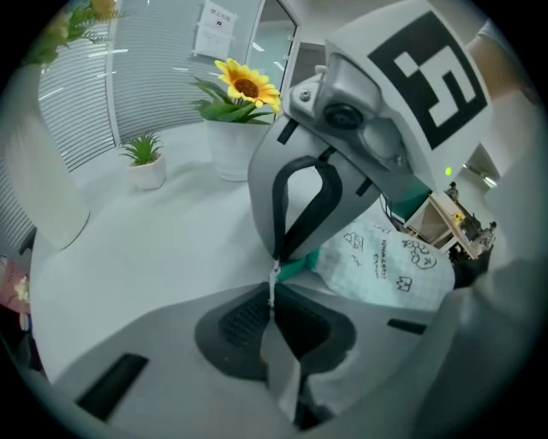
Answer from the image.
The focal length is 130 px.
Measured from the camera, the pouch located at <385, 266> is 10.9 cm away.
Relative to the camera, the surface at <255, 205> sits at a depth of 10.7 cm.
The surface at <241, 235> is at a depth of 14.5 cm.
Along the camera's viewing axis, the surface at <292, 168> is 9.3 cm out.
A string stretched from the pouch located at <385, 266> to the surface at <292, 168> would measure 14.0 cm.
